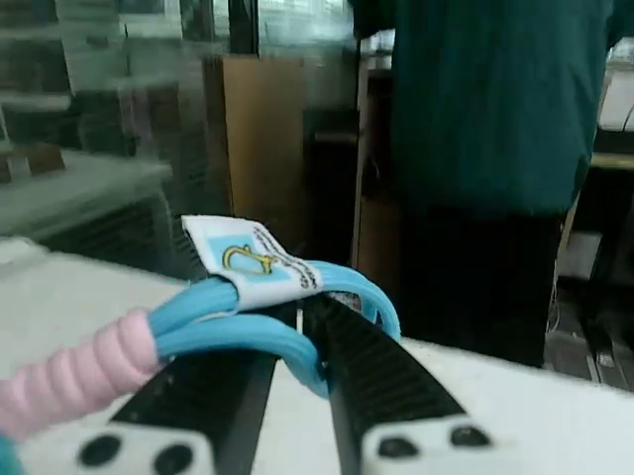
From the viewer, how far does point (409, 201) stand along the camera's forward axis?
0.966 meters

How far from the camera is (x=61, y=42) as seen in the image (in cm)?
71.3

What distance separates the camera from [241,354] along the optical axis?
0.107 metres

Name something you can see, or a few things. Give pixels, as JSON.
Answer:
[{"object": "white tag", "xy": [249, 261]}]

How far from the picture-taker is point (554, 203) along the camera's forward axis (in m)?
0.820

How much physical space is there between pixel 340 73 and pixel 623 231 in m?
1.293

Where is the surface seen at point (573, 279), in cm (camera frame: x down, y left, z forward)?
(21.1, -113.4, 195.8)

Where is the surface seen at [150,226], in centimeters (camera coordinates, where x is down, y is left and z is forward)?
(-1.0, 33.7, 94.2)

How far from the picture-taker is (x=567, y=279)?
1.968 metres

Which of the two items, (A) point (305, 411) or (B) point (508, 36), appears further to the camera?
(B) point (508, 36)

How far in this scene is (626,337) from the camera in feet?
5.694

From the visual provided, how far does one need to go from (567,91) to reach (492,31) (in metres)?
0.159

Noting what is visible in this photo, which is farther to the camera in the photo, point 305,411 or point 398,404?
point 305,411

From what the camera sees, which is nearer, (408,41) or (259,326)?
(259,326)

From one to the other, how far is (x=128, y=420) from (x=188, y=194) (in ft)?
3.239

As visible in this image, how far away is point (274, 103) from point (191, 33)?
35.6 cm

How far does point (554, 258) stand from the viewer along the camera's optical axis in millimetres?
886

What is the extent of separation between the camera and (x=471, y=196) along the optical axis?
0.854 meters
